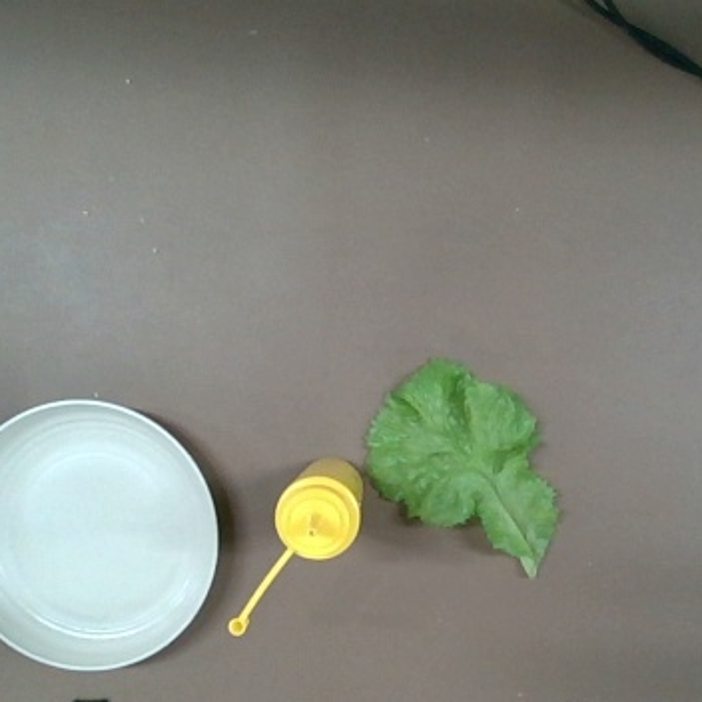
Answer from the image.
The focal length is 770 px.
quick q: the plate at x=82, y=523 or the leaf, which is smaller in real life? The leaf
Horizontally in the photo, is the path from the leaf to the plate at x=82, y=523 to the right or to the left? Left
